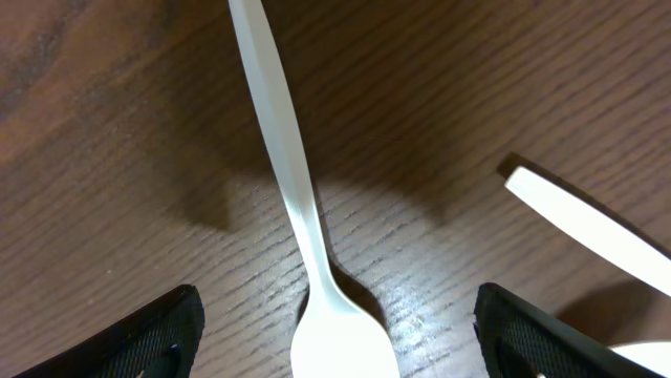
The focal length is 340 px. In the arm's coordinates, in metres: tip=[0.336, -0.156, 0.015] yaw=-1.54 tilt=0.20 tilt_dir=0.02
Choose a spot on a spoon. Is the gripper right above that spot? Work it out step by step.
Spoon: at (341, 344)
Spot straight below the gripper: (332, 274)
Error right in the picture ~ 0.004 m
Error up in the picture ~ -0.026 m
Picture right, in the arm's axes = (cos(yaw), sin(yaw)) = (cos(-1.54), sin(-1.54)) = (0.031, -1.000)
Picture up, in the arm's axes = (-sin(yaw), cos(yaw)) = (1.000, 0.031)
Move = error right * picture right + error up * picture up = 0.004 * (0.031, -1.000) + (-0.026) * (1.000, 0.031) = (-0.026, -0.005) m
Goal = tip + move = (0.336, -0.156) + (-0.026, -0.005) = (0.310, -0.161) m
Length of the move = sqrt((-0.026)**2 + (-0.005)**2) = 0.026 m
Lined up (within 0.02 m)? 0.026 >= 0.02, so no
